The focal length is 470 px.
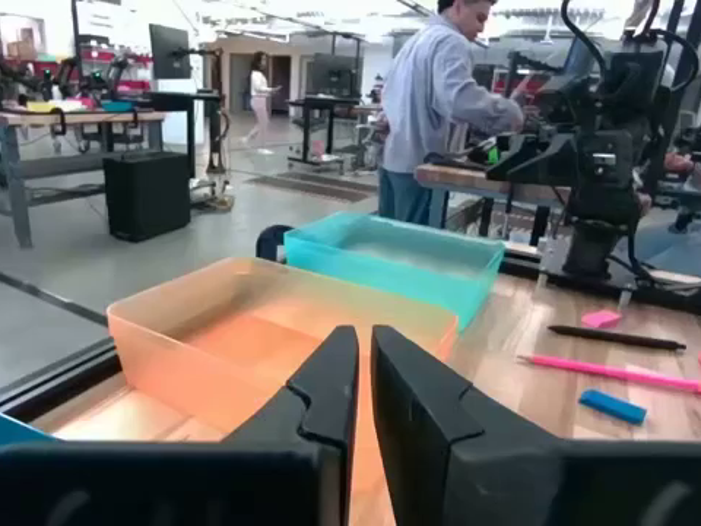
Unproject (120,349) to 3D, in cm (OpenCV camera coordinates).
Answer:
(-18.6, 7.0, 37.2)

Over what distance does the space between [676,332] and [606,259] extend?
14.0 centimetres

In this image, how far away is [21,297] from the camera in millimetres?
2302

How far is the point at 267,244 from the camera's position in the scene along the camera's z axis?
0.70m

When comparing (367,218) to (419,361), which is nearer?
(419,361)

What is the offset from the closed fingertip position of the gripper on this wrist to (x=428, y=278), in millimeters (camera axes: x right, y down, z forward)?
(82, -3, 425)

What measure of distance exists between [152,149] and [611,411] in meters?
3.65

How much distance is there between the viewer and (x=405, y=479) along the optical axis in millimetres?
79

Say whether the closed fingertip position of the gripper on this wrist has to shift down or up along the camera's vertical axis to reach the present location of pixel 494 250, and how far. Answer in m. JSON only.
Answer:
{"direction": "up", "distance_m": 0.037}

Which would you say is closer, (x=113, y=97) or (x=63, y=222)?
(x=113, y=97)

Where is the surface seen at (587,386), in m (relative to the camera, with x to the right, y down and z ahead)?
(0.222, 0.116, 0.450)

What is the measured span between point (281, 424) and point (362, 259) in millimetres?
500

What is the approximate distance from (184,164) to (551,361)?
132.62 inches

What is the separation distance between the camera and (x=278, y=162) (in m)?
5.12

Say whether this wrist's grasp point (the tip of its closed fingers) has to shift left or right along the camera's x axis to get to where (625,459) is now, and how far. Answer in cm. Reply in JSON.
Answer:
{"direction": "right", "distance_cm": 1.6}

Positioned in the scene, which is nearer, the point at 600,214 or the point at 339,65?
the point at 600,214

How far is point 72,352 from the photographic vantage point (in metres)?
1.89

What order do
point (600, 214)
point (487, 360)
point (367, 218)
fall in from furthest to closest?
point (367, 218) > point (600, 214) > point (487, 360)

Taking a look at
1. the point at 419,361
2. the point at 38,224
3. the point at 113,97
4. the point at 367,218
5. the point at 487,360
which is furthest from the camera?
the point at 38,224

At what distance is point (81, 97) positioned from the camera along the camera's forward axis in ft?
9.86

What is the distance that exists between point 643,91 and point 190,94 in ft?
11.48

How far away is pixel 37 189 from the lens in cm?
328.2

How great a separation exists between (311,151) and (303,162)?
15.9cm

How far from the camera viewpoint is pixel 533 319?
582 mm

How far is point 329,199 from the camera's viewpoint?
4.60 metres

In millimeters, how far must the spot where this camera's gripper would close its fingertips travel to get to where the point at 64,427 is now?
328

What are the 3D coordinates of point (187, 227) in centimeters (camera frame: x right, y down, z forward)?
(-125.0, -27.3, 356.7)
